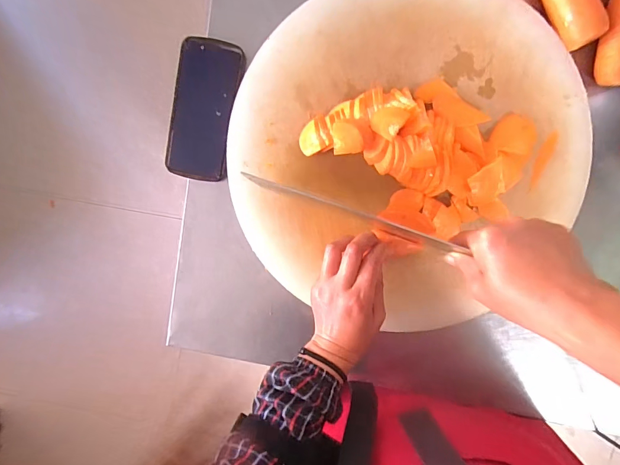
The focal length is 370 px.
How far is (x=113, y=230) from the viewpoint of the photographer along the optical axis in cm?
146.8

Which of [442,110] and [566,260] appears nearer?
[566,260]

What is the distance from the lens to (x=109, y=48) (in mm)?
1341

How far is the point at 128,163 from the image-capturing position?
56.30 inches

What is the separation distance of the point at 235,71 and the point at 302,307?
309mm

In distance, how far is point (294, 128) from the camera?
17.24 inches

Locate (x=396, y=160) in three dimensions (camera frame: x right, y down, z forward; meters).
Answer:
(0.095, -0.080, 0.406)

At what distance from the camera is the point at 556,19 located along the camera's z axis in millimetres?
403

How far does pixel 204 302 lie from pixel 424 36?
427mm

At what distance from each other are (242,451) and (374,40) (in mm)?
441

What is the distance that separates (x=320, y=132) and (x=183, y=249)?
0.239 m

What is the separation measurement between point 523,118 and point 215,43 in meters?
0.372

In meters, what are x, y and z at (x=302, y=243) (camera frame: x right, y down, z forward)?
(-0.010, 0.013, 0.451)

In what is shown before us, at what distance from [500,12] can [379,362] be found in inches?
17.48

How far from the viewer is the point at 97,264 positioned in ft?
4.904

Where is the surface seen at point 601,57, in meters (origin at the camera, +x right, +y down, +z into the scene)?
(0.325, -0.195, 0.409)

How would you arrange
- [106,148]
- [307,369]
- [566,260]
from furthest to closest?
1. [106,148]
2. [307,369]
3. [566,260]

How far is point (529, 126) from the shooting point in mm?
414

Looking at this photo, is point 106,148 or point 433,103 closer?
point 433,103

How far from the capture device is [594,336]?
0.240 meters

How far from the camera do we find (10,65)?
4.399 feet

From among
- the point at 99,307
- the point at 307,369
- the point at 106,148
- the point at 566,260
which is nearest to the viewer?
the point at 566,260

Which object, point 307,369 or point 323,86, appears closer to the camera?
point 307,369
